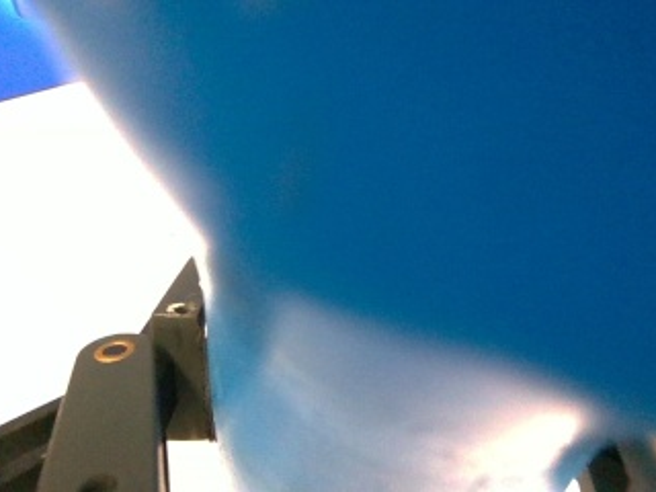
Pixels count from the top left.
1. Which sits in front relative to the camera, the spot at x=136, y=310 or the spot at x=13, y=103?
the spot at x=136, y=310
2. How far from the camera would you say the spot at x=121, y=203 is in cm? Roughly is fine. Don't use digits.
twenty-two centimetres
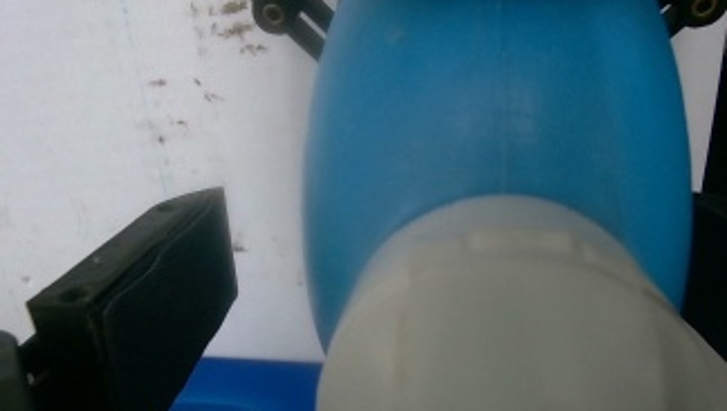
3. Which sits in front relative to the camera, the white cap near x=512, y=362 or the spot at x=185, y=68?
the white cap near x=512, y=362
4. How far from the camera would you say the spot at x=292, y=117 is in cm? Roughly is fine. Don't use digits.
twenty-seven centimetres
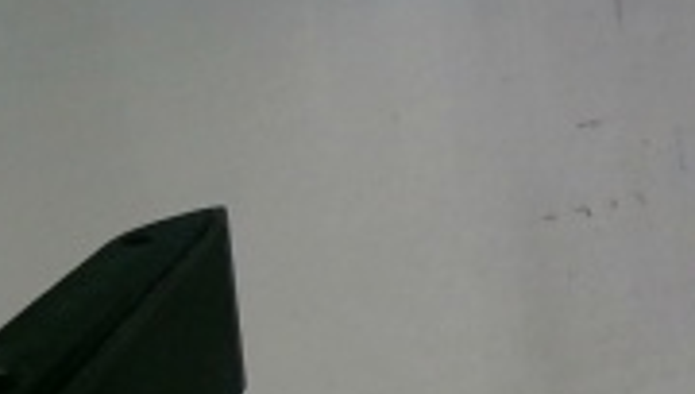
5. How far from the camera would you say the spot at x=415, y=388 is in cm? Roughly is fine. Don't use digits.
twenty-seven centimetres
